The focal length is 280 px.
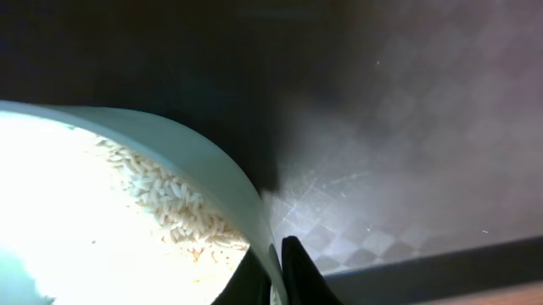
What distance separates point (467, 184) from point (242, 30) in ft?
0.352

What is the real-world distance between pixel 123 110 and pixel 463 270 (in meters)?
0.160

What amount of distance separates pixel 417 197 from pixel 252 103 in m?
0.079

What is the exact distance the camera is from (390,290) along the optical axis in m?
0.126

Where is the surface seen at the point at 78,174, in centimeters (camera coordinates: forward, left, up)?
(9.5, 6.8, -0.7)

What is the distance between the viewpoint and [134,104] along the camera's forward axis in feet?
0.309

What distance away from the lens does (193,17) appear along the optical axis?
0.085 meters

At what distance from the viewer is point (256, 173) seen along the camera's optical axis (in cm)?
10.6

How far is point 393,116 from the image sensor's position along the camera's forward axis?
101 mm

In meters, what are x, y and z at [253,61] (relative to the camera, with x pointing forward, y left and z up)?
(0.091, 0.007, 0.030)

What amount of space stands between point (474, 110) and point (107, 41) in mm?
130

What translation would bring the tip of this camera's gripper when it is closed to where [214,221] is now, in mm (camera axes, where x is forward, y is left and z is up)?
(3, 20, 9)

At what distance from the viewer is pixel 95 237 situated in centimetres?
10.7

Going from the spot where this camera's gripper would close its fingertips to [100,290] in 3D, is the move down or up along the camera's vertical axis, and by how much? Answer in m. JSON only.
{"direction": "down", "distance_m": 0.025}

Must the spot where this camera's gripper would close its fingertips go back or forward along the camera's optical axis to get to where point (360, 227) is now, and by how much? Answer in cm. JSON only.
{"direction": "forward", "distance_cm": 2.4}

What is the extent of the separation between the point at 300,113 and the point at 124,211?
0.241 ft

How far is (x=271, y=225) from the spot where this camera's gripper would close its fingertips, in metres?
0.021

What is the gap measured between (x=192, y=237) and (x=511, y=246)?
14.4cm

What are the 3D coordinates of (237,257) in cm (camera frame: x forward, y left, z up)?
(10.3, 1.4, -3.9)

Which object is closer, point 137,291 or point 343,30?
point 343,30

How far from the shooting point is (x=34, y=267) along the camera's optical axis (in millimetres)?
111

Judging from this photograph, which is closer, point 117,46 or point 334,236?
point 117,46

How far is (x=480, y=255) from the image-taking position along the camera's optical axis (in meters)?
0.128

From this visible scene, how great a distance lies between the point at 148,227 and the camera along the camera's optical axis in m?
0.102
